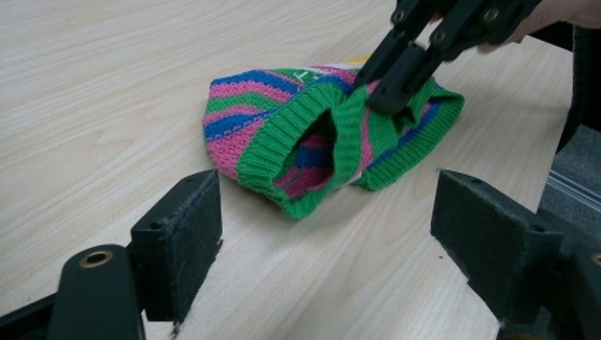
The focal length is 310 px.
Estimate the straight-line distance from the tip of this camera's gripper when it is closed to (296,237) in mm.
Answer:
69

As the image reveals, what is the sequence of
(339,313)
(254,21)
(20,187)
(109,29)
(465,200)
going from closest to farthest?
(465,200) < (339,313) < (20,187) < (109,29) < (254,21)

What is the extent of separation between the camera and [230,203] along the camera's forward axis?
0.597 feet

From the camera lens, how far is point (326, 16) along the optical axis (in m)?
0.36

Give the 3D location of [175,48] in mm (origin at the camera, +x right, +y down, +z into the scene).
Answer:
(-114, -111, 280)

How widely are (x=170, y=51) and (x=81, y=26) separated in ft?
0.31

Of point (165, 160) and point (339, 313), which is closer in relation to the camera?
point (339, 313)

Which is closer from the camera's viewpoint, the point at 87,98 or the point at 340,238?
the point at 340,238

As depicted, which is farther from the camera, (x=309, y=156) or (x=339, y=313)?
(x=309, y=156)

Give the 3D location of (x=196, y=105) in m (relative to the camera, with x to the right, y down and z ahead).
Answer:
(-0.079, -0.049, 0.235)

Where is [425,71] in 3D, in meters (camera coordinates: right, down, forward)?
(0.065, -0.050, 0.156)

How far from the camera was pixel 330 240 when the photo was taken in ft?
0.57

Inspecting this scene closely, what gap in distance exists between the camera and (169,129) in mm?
215

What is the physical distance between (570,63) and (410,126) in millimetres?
293

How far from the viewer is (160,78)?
0.822ft

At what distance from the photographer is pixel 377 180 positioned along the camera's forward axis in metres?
0.20

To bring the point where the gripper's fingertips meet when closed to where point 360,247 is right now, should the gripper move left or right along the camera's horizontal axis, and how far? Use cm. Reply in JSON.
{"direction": "right", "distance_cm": 2.4}

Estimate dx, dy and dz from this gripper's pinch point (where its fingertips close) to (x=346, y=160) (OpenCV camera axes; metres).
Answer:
(0.014, -0.011, 0.050)

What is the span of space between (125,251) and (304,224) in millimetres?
118

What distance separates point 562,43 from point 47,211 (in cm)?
59.0

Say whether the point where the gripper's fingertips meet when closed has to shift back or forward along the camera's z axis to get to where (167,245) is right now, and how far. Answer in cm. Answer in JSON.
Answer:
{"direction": "back", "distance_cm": 4.4}

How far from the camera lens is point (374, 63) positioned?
166 mm

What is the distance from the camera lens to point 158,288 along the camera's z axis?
0.07 meters

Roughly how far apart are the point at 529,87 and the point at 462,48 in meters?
0.23

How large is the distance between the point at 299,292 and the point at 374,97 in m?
0.11

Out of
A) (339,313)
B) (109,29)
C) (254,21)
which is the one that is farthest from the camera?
(254,21)

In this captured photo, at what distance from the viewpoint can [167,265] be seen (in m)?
0.07
